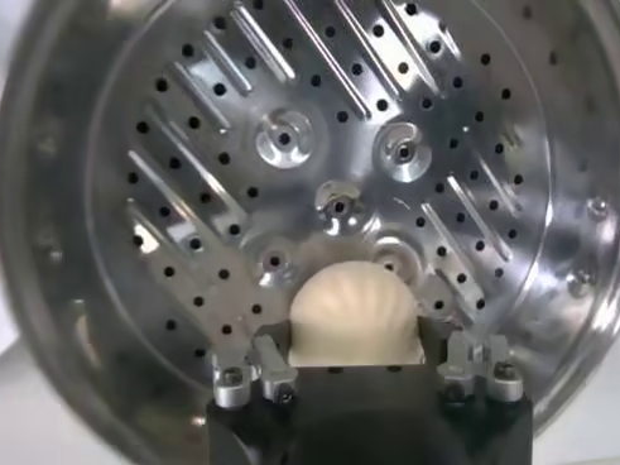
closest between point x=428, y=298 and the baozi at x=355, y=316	The baozi at x=355, y=316
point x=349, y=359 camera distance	214 mm
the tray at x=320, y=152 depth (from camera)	247 mm
